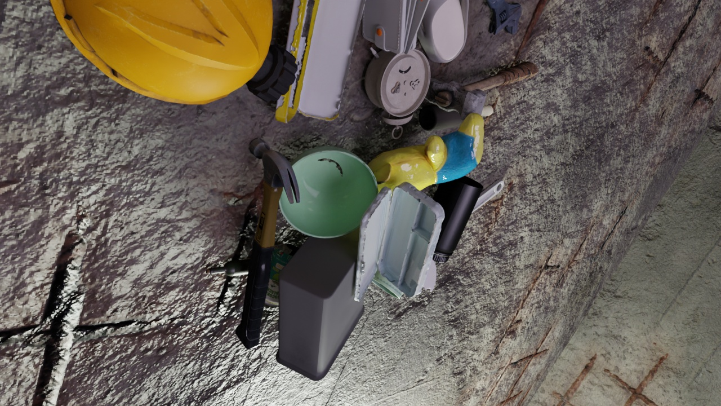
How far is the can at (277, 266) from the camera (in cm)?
87.7
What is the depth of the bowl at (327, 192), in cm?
80.3
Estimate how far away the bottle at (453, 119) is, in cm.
97.7
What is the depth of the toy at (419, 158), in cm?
85.5
